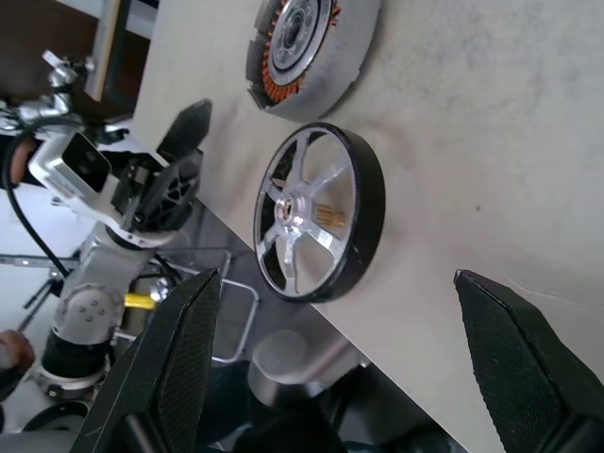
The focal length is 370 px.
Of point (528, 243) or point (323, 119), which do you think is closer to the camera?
point (528, 243)

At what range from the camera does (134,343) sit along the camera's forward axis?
0.07 m

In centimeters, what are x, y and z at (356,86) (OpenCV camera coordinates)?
(3.2, -7.3, 19.8)

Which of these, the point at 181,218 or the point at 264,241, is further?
the point at 181,218

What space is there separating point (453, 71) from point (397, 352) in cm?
11.7

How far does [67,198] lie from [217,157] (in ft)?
0.40

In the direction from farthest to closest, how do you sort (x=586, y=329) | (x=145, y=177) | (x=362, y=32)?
(x=145, y=177), (x=362, y=32), (x=586, y=329)

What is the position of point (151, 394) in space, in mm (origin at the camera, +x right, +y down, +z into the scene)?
(-24, 29, 61)

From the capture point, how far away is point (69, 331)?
328 mm

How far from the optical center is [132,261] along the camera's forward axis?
34.5 centimetres

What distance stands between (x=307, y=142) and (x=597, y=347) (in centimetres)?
13.5

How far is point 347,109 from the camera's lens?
0.20 meters

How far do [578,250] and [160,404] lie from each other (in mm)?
117

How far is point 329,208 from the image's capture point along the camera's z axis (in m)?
0.19

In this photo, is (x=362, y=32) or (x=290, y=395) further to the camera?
(x=290, y=395)

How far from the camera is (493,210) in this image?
0.13m

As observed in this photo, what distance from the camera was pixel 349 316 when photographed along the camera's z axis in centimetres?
17.8

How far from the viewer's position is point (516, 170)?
0.12m

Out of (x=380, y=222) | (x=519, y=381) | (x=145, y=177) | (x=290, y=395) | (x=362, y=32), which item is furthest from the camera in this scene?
(x=290, y=395)

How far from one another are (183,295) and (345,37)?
155 mm

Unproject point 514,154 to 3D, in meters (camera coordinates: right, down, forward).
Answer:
(0.074, -0.023, 0.126)

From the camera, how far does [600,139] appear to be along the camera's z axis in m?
0.11

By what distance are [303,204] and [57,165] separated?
0.621 feet
